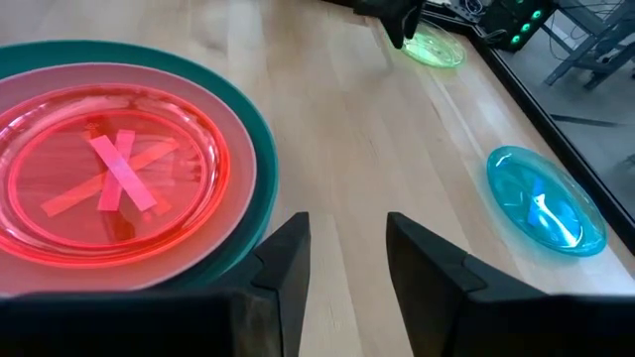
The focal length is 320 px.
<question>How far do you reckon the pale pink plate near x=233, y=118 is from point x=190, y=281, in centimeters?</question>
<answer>Looks like 13.1 cm.</answer>
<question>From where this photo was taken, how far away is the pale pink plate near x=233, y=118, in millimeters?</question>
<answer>Approximately 259 mm.</answer>
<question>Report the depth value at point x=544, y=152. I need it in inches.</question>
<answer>It's 18.7 in away.</answer>
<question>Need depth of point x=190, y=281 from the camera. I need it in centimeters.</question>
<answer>Its depth is about 18.2 cm.</answer>
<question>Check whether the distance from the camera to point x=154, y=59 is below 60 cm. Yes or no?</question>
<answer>yes</answer>
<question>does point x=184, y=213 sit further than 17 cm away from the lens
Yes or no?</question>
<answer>yes</answer>
